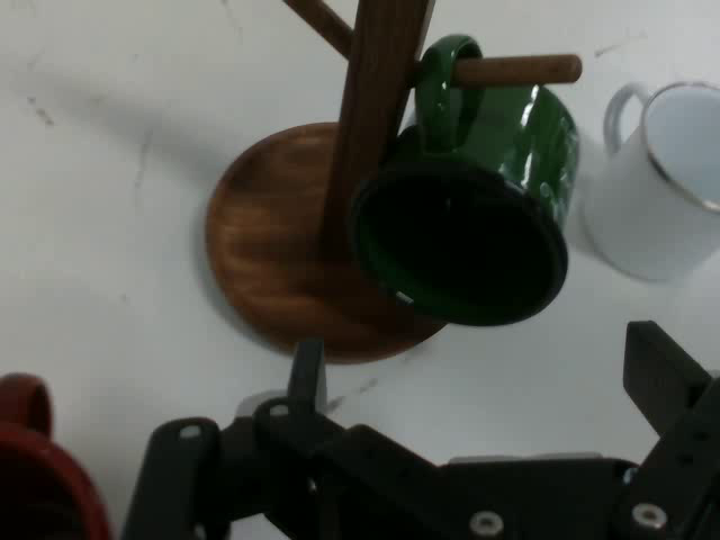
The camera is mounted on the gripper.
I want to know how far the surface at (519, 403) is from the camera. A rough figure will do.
Depth: 35 cm.
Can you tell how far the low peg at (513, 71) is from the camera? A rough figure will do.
It's about 24 cm away.
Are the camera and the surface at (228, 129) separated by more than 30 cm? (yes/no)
Yes.
